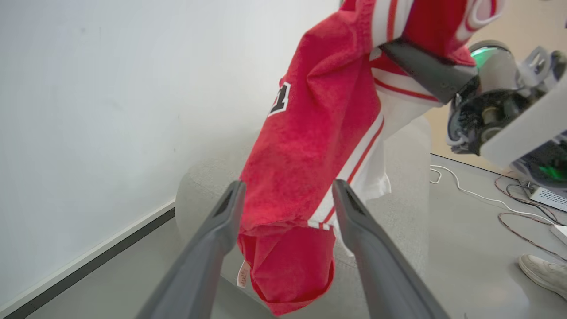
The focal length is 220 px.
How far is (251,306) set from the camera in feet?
1.89

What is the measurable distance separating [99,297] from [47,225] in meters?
0.23

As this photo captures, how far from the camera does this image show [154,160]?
672 mm

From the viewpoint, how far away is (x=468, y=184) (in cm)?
125.5

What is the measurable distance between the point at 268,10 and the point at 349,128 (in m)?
0.93

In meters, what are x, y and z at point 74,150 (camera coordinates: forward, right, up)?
(0.480, -0.484, 0.043)

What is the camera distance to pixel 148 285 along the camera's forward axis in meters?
0.59

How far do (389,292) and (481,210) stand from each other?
140.8 cm

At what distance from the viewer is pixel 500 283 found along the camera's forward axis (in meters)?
0.72

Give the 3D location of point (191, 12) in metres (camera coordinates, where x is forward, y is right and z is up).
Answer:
(0.603, -0.264, 0.448)

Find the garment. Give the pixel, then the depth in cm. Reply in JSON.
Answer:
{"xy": [310, 133], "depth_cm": 16.7}

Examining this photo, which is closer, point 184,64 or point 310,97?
point 310,97

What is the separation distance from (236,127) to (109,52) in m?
0.53

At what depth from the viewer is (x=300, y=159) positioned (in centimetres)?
16.7

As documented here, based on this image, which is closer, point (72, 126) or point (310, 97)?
point (310, 97)

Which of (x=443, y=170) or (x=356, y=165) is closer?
(x=356, y=165)

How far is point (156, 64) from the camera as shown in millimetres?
574

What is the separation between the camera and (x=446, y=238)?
0.89 m
